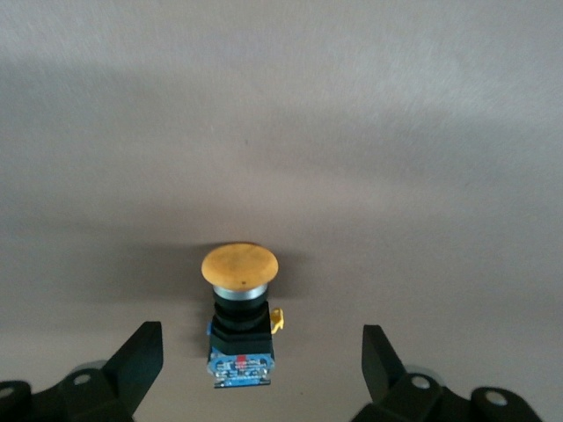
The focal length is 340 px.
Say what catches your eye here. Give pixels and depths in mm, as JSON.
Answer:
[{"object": "button", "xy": [239, 323], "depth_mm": 178}]

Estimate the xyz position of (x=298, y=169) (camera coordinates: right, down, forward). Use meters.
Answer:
(0.008, -0.024, 0.181)

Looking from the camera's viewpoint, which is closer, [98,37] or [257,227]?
[98,37]

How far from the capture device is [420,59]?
16.8 centimetres

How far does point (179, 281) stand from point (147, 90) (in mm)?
104

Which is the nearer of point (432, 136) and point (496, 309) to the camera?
point (432, 136)

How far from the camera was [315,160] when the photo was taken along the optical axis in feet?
0.59

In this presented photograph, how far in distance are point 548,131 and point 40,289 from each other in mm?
297

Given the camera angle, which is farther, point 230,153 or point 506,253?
point 506,253

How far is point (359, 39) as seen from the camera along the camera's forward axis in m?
0.16

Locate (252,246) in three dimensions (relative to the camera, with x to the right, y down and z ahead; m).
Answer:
(-0.017, 0.018, 0.189)

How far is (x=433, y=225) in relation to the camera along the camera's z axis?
7.91 inches

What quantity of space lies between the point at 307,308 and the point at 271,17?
0.16 metres

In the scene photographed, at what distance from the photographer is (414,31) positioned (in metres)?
0.16

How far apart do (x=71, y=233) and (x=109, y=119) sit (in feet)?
0.21

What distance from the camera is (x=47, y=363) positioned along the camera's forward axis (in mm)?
205

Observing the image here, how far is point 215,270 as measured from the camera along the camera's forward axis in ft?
0.56

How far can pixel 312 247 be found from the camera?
0.650 feet
